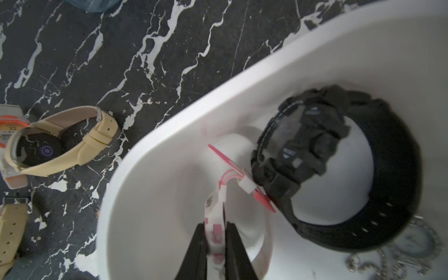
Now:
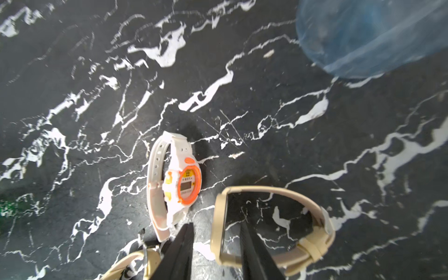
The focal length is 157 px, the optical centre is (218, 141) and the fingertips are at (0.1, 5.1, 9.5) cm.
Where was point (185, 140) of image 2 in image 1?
[17, 107]
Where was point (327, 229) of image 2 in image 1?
[98, 118]
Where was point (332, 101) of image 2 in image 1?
[104, 32]
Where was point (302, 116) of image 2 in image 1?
[90, 52]
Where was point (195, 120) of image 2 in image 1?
[27, 91]
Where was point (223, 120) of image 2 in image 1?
[44, 82]
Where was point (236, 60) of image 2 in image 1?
[40, 33]
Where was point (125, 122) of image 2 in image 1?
out of view
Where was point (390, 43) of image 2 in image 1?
out of view
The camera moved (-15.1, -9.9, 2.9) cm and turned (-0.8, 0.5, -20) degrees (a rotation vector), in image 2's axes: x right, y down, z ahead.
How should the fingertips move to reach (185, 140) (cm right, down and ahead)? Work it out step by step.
Same point in image 1: (17, 107)
Lens distortion: small
Without the rotation = (17, 107) rotated by (0.8, -0.5, 20) degrees = (37, 36)
Shift in x = 37 - 185 = -148 px
Pixels from centre = 37 - 218 = -181 px
Depth = (focal length * move right - pixels from centre * move ahead) / shift = (157 * (-15.1) - (-181) * 2.9) / (-148) = (-2370.7 - (-524.9)) / (-148) = -1845.8 / (-148) = 12.5 cm
Right of the camera = (x - centre x) * depth / focal length = (185 - 218) * 12.5 / 157 = -2.6 cm
Down from the camera = (y - centre y) * depth / focal length = (140 - 141) * 12.5 / 157 = -0.1 cm
From the fingertips = (right, down, depth) - fingertips = (-2.6, -0.1, 12.5) - (0.1, 5.1, 9.5) = (-2.7, -5.2, 3.0) cm
Would the fingertips close on that exact spot? no
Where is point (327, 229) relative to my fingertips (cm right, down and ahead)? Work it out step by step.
Same point in image 1: (98, 118)
Lens distortion: small
Without the rotation = (98, 118) rotated by (0.8, -0.5, 20) degrees = (111, 75)
Shift in x = 111 - 327 = -216 px
Pixels from centre = 111 - 218 = -107 px
Depth = (focal length * move right - pixels from centre * move ahead) / shift = (157 * (-15.1) - (-107) * 2.9) / (-216) = (-2370.7 - (-310.3)) / (-216) = -2060.4 / (-216) = 9.5 cm
Right of the camera: about 6.7 cm
Down from the camera: about 5.0 cm
From the fingertips = (right, down, depth) - fingertips = (6.7, 5.0, 9.5) - (0.1, 5.1, 9.5) = (6.6, -0.1, 0.0) cm
Would the fingertips close on that exact spot? no
